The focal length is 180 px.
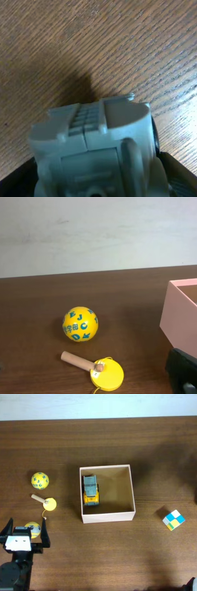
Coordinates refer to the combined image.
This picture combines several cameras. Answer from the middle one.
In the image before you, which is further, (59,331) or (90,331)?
(59,331)

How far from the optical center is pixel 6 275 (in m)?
0.589

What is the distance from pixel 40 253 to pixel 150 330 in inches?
16.25

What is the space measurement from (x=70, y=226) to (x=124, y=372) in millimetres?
440

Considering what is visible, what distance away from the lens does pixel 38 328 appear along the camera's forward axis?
36.9 cm

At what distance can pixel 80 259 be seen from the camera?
1.952ft

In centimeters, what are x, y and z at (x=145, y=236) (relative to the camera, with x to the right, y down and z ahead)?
(14.9, -19.0, 58.6)

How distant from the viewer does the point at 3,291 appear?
1.675ft

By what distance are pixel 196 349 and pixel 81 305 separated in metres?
0.261

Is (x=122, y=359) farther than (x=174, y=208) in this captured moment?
No

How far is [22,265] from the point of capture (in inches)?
22.79

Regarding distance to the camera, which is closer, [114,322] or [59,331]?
[59,331]

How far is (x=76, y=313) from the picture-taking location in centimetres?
32.6

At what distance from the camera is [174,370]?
3.58 inches

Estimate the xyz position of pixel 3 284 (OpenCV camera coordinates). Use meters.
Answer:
(-0.310, -0.036, 0.551)

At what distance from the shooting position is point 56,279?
57.3cm

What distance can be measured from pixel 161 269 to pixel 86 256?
0.261m

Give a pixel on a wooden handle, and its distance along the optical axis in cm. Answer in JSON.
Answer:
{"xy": [78, 361], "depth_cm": 27.9}
